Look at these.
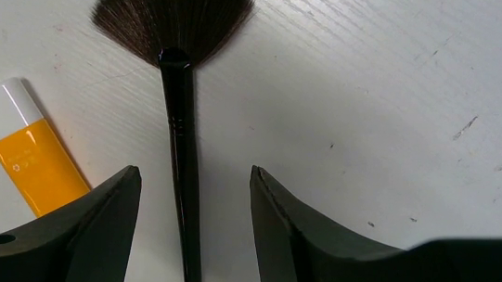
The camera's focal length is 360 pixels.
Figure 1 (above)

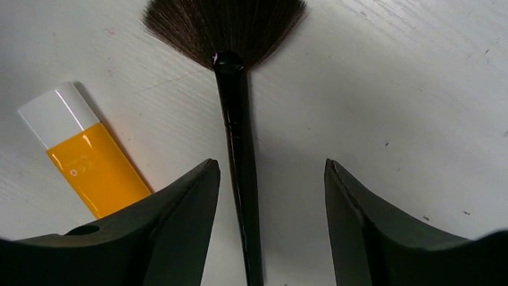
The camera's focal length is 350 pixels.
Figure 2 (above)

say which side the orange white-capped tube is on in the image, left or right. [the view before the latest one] left
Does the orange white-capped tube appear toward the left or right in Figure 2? left
